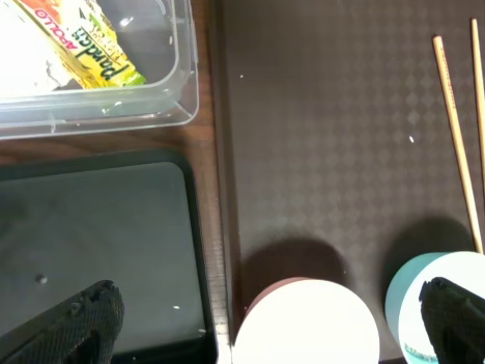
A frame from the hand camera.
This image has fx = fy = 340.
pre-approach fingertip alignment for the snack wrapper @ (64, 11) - left 148 mm; up 74 mm
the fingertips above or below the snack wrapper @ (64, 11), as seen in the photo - below
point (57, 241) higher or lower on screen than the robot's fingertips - higher
